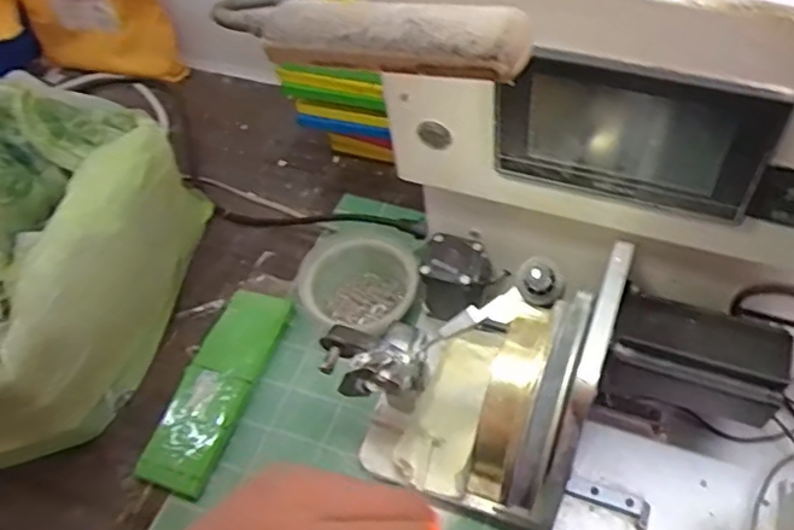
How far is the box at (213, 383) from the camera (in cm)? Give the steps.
Endpoints: (267, 294), (164, 489)
True span ≈ 18.5 cm
Span in pixels = sqrt((267 - 164)^2 + (489 - 294)^2) = 221 px
Focal length ≈ 680 px
Distance from the camera = focal length * true span / span in pixels = 680 * 18.5 / 221 = 56.9 cm
